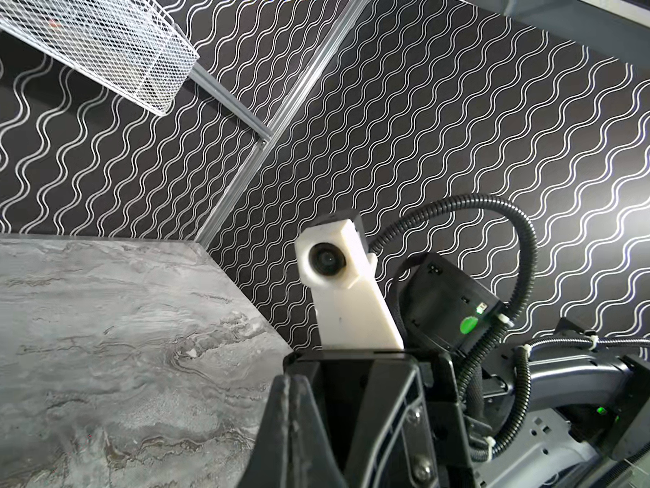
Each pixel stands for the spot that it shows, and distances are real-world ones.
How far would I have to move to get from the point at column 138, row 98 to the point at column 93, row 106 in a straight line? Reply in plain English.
The distance is about 16.1 cm.

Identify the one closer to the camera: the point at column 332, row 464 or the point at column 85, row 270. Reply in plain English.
The point at column 332, row 464 is nearer the lens.

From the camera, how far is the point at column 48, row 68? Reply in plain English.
It's about 34.3 cm away.

